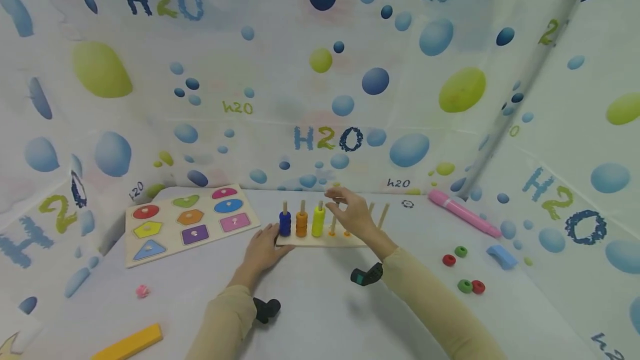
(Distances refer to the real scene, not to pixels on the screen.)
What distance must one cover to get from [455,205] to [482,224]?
0.312 ft

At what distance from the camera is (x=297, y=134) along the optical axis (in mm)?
659

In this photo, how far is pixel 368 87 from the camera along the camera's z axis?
0.604 m

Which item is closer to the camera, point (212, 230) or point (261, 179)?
point (212, 230)

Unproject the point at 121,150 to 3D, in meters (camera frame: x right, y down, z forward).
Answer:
(-0.533, -0.081, 0.620)

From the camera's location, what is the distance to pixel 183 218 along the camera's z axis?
632mm

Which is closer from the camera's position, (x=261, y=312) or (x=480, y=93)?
(x=261, y=312)

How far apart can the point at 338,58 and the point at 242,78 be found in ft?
0.766

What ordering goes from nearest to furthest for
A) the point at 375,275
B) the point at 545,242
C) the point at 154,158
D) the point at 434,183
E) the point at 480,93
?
1. the point at 375,275
2. the point at 545,242
3. the point at 480,93
4. the point at 154,158
5. the point at 434,183

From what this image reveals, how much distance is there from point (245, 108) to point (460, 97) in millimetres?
572

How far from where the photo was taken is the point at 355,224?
1.523ft

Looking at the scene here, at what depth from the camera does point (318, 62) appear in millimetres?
555

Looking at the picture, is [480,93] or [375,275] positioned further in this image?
[480,93]

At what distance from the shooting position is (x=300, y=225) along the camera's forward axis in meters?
0.598

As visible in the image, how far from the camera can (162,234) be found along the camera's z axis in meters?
0.587

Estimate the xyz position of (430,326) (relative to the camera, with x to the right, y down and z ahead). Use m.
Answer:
(0.160, 0.252, 0.370)

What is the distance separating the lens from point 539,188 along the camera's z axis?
57.1 centimetres

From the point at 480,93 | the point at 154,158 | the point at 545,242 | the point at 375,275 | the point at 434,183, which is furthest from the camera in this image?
the point at 434,183

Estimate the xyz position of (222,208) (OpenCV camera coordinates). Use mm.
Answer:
(-297, 92, 680)

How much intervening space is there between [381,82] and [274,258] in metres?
0.538

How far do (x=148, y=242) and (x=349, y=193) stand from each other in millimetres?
489

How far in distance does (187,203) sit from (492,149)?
935 mm

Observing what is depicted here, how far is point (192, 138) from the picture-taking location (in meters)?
0.659
